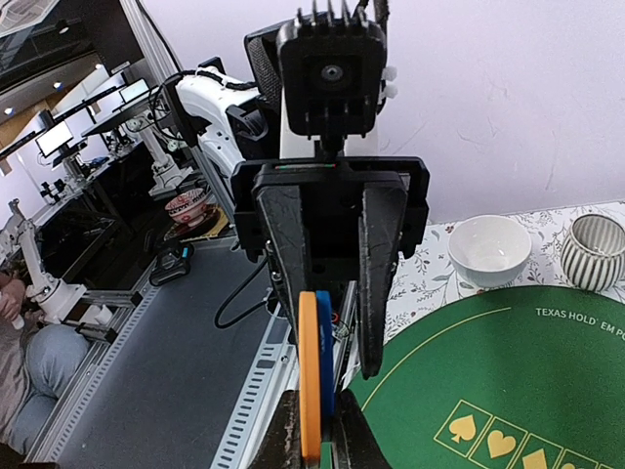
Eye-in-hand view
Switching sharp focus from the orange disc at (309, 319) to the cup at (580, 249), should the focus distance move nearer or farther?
farther
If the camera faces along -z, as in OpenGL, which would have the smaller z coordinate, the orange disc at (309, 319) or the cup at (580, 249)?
the cup
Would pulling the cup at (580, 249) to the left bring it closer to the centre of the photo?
yes
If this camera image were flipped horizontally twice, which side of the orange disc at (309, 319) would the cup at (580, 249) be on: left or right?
right
